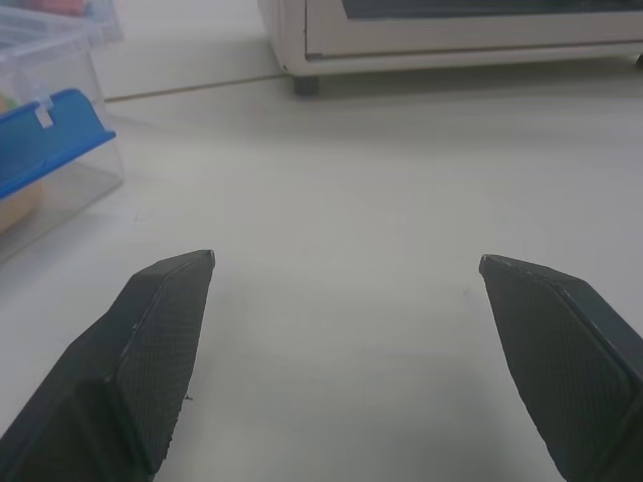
From the camera's viewpoint, the farther of the surface at column 305, row 462 and the surface at column 363, row 55 is the surface at column 363, row 55.
Measured from the camera, the surface at column 356, row 393 is 10 centimetres away.
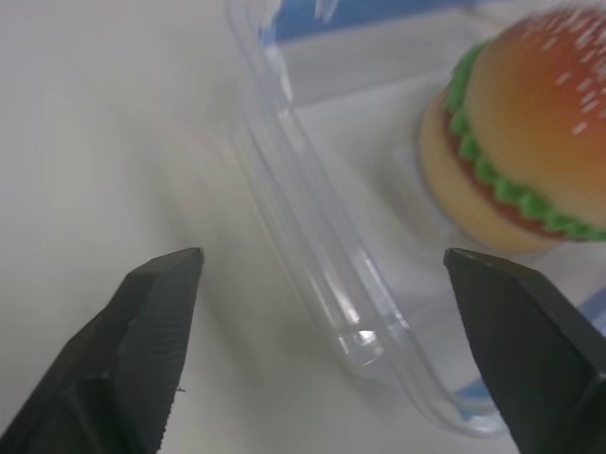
From the camera's viewpoint, the farther of the surface at column 556, row 123 and the surface at column 426, row 142 is the surface at column 426, row 142.
Measured from the camera, the surface at column 310, row 440 is 13 centimetres away.
